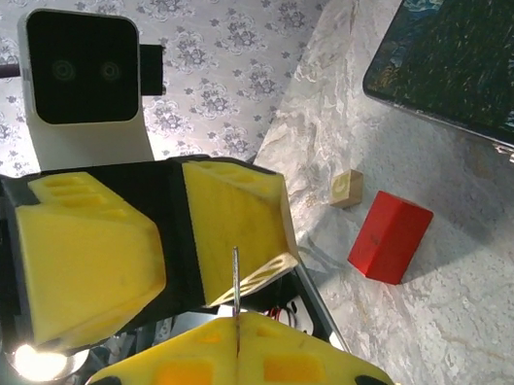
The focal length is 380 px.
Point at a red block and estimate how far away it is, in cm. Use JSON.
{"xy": [392, 235], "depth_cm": 26.1}
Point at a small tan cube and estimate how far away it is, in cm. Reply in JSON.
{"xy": [346, 188], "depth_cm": 34.7}
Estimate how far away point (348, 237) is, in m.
0.345
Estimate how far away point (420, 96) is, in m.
0.187
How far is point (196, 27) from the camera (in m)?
0.590
